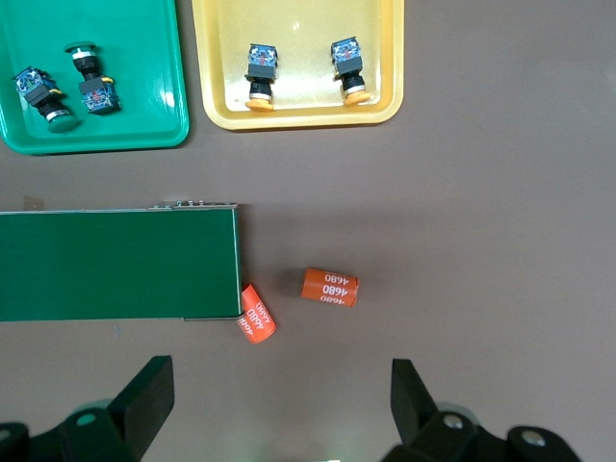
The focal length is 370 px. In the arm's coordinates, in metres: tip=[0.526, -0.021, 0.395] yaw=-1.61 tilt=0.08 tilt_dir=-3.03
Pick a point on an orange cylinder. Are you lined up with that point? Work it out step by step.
Orange cylinder: pixel (323, 286)
Where the gripper would land: (297, 220)
Offset right in the image ≈ 0.038 m
Offset up in the image ≈ -0.090 m
Image right, in the arm's axes = (cos(yaw), sin(yaw)) = (cos(-1.61), sin(-1.61)) = (-0.039, -0.999)
Image up, in the arm's axes = (-sin(yaw), cos(yaw)) = (0.999, -0.039)
Move = offset right × image right + offset up × image up = 0.038 × (-0.039, -0.999) + (-0.090) × (0.999, -0.039) = (-0.091, -0.034) m
Target = tip + move = (0.526, -0.021) + (-0.091, -0.034) = (0.435, -0.055) m
Length of the move = √((-0.091)² + (-0.034)²) = 0.097 m
Lined up (within 0.02 m)? 0.097 ≥ 0.02, so no
